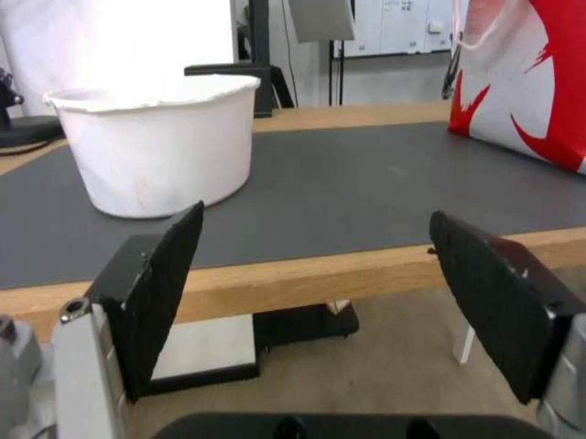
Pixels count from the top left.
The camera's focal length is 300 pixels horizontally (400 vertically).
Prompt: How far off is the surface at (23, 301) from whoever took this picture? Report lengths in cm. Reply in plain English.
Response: The depth is 21.8 centimetres.

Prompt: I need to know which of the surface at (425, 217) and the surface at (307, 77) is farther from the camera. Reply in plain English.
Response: The surface at (307, 77) lies farther out.

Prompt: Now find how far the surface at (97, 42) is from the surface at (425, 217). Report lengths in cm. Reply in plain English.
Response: I get 83.0 centimetres.

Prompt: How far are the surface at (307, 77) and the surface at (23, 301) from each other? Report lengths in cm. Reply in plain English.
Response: I'd say 297.4 centimetres.

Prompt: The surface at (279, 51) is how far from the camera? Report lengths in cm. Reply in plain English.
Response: 282.7 centimetres.

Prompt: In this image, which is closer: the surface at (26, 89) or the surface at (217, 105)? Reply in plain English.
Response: The surface at (217, 105) sits closer.

